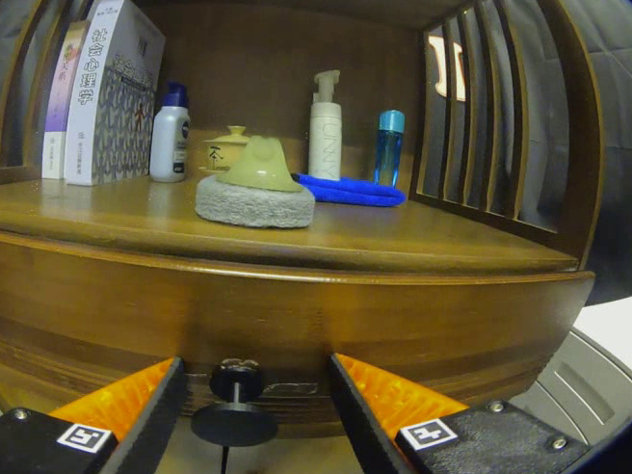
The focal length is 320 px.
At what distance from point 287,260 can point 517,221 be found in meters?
0.26

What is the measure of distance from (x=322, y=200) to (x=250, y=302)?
0.695ft

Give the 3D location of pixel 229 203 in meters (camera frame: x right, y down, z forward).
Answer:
(-0.049, -0.022, 0.175)

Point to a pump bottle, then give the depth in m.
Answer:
(326, 129), 0.389 m

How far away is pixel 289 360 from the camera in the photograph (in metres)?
0.14

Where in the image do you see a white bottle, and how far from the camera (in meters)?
(171, 134), 0.309 meters

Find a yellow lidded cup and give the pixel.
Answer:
(227, 148)

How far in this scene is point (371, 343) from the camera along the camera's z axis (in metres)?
0.15

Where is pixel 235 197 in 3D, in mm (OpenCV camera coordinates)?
(-45, -26, 175)

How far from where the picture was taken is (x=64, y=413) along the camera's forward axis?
65mm

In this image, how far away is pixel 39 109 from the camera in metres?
0.22

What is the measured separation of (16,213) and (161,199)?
4.48 inches

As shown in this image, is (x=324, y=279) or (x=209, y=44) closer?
(x=324, y=279)

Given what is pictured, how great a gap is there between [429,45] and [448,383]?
21.72 inches

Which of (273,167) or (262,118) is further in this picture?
(262,118)

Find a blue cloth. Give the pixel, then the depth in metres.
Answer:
(350, 190), 0.342 metres

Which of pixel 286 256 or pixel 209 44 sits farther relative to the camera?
pixel 209 44

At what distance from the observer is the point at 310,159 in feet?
1.33

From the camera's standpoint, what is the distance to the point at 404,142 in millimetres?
498

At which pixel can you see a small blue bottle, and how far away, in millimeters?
(388, 146), 402 millimeters

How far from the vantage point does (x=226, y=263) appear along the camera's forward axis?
13.7 cm

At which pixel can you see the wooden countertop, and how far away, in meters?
(401,241), 0.193 meters

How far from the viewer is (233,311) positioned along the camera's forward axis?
13.3 cm
